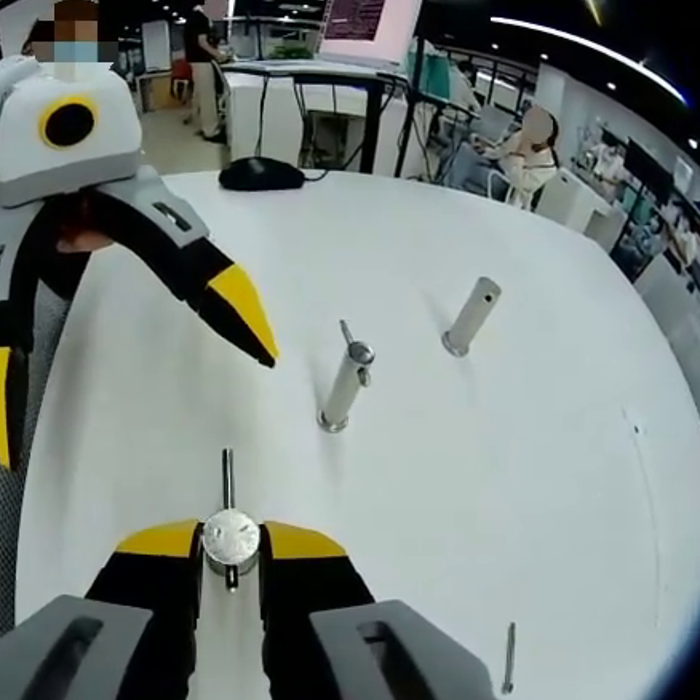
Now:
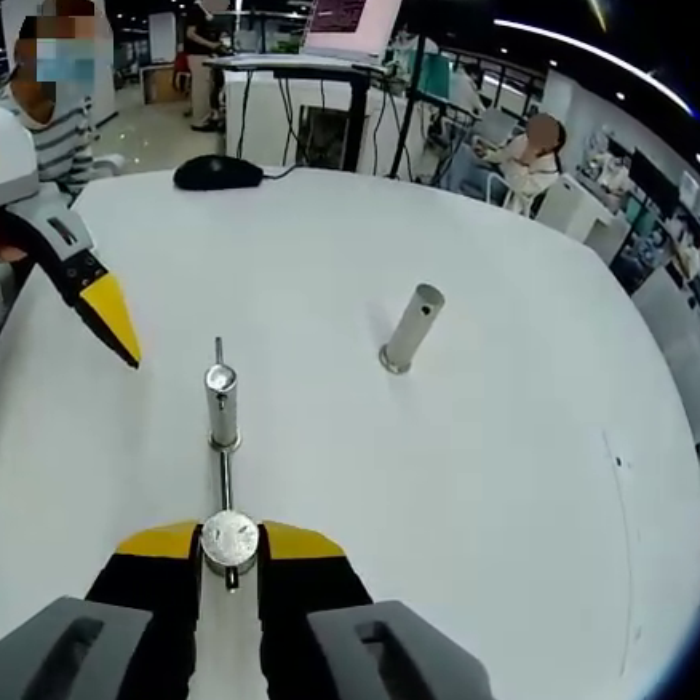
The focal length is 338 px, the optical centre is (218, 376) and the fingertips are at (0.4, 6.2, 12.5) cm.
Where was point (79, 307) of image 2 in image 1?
[196, 300]
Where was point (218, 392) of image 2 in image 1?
[360, 366]
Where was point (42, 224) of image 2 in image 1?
[146, 208]
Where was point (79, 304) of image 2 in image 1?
[199, 297]
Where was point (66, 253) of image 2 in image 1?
[182, 240]
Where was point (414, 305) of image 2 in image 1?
[476, 294]
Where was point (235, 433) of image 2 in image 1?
[346, 413]
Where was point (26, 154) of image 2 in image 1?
[132, 125]
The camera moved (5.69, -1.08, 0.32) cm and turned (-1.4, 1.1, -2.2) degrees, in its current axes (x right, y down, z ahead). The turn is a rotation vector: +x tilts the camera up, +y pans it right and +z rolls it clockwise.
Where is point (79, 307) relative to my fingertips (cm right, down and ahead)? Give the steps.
Match in image 1: (196, 300)
Lens distortion: too large to triangulate
Estimated depth: about 15.6 cm
Right of the camera: about -7.0 cm
Down from the camera: about -3.4 cm
From the fingertips = (right, down, depth) - fingertips = (-7.0, -3.4, 15.6) - (0.4, 6.2, 12.5) = (-7.4, -9.6, 3.1) cm
Between the fingers? no
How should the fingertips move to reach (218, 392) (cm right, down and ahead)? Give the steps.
Match in image 1: (360, 366)
Lens distortion: small
Corrected for the turn = (360, 366) rotated by (1.4, -1.1, 2.2) degrees = (353, 363)
Parallax in x = 353 - 218 = 135 px
Pixels from centre = 353 - 218 = 135 px
Depth = (focal length * move right - pixels from centre * move ahead) / parallax = (338 * 5.69 - 135 * 0.32) / 135 = (1923.22 - 43.2) / 135 = 1880.02 / 135 = 13.9 cm
Right of the camera = (x - centre x) * depth / focal length = (218 - 218) * 13.9 / 338 = 0.0 cm
Down from the camera = (y - centre y) * depth / focal length = (392 - 376) * 13.9 / 338 = 0.7 cm
From the fingertips = (right, down, depth) - fingertips = (0.0, 0.7, 13.9) - (0.4, 6.2, 12.5) = (-0.4, -5.5, 1.4) cm
Between the fingers? no
